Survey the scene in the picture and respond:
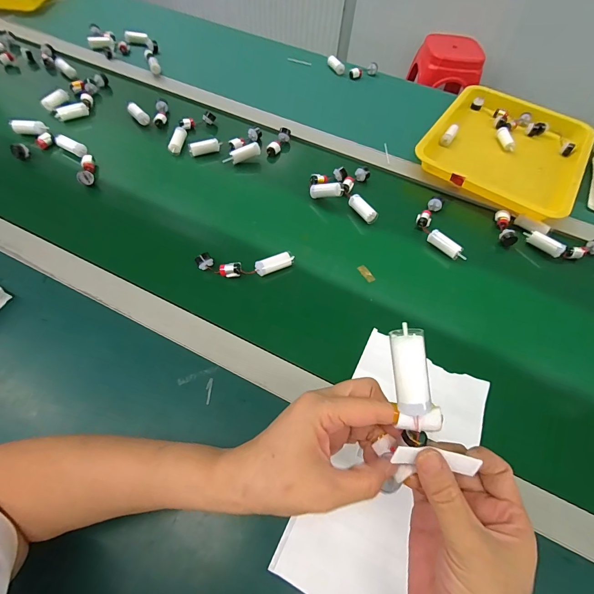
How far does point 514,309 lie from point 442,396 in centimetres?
24.5

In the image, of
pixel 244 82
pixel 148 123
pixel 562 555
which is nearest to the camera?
pixel 562 555

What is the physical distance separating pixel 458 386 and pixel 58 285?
0.514 m

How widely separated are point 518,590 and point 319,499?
0.122 m

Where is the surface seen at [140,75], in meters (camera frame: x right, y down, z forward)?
(-0.334, -0.471, 0.701)

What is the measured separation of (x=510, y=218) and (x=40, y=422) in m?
0.688

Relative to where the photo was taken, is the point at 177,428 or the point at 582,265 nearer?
the point at 177,428

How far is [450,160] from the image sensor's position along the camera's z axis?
0.610 metres

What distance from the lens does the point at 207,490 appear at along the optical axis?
217mm

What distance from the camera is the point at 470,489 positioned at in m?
0.237

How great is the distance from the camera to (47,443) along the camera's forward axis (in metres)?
0.255

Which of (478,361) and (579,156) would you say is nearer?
(478,361)

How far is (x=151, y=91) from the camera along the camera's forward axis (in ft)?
2.157

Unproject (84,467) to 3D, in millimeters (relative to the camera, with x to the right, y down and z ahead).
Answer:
(-154, 123, 238)

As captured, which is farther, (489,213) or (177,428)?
(489,213)

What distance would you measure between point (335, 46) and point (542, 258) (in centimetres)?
206.9

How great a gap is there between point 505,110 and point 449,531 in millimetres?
811

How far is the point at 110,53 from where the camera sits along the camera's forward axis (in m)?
0.719

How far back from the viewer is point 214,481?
0.709ft

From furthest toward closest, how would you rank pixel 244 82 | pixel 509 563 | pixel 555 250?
pixel 244 82 > pixel 555 250 > pixel 509 563

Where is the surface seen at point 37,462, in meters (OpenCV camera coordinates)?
(-0.193, 0.123, 0.245)

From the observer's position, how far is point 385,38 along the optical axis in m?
1.892

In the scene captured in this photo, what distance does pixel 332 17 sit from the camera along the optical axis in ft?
6.313
